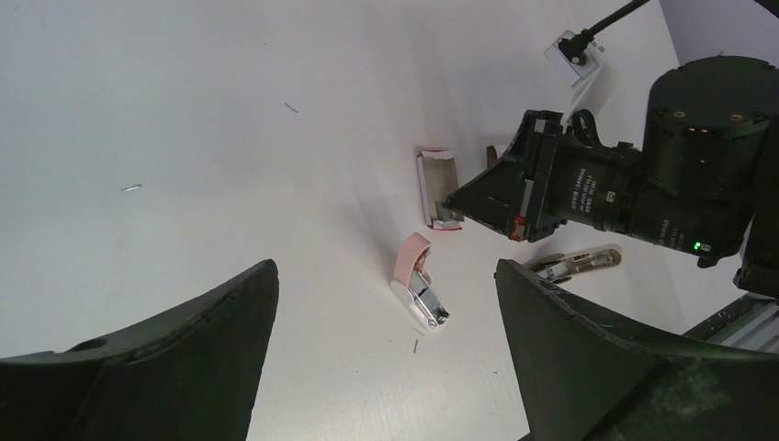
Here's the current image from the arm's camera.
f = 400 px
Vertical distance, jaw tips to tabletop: 7.2 in
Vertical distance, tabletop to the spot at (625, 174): 6.3 in
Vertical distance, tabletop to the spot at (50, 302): 0.0 in
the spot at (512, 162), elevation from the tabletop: 3.5 in
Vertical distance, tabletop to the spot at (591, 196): 5.5 in
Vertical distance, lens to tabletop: 12.6 in
